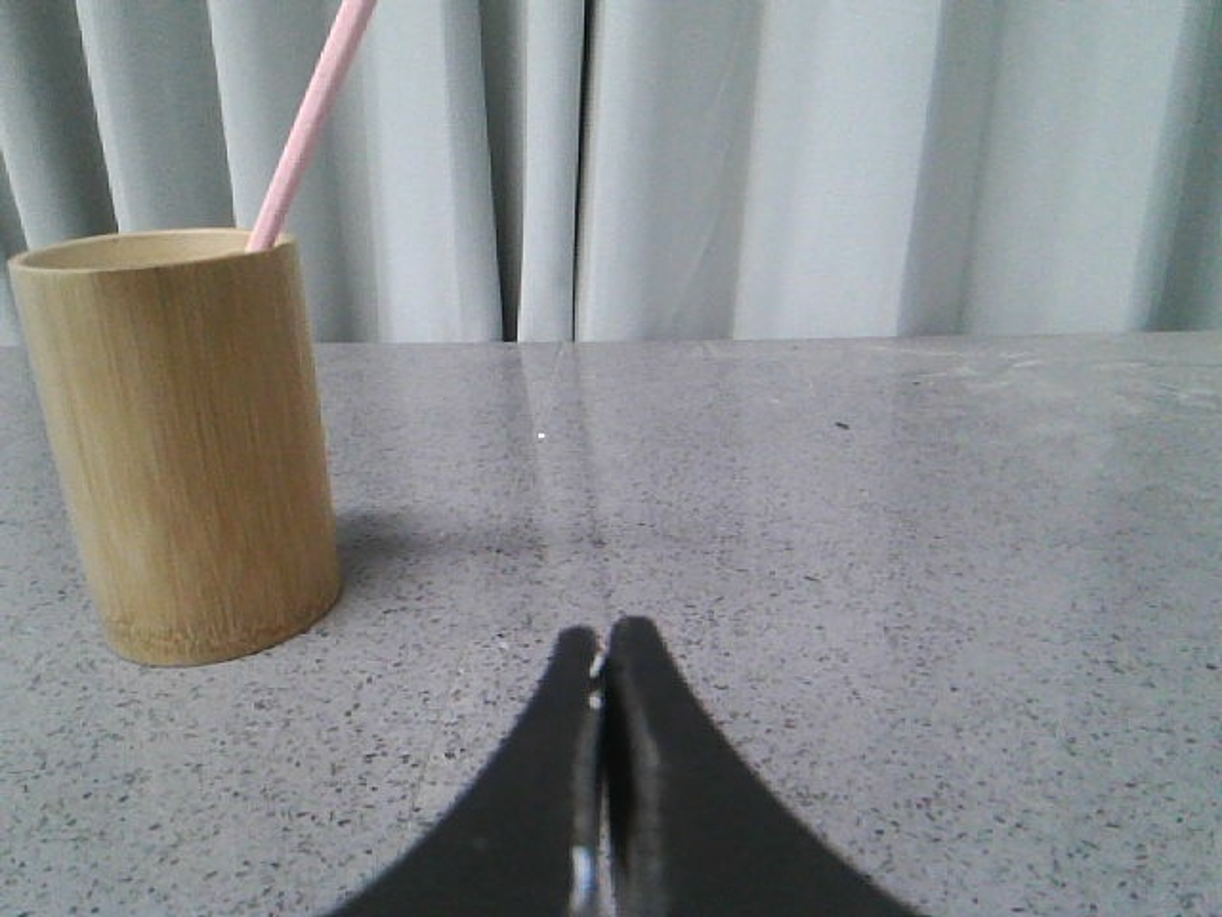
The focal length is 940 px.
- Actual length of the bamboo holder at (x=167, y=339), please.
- 148 millimetres
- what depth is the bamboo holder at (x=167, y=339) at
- 268 millimetres
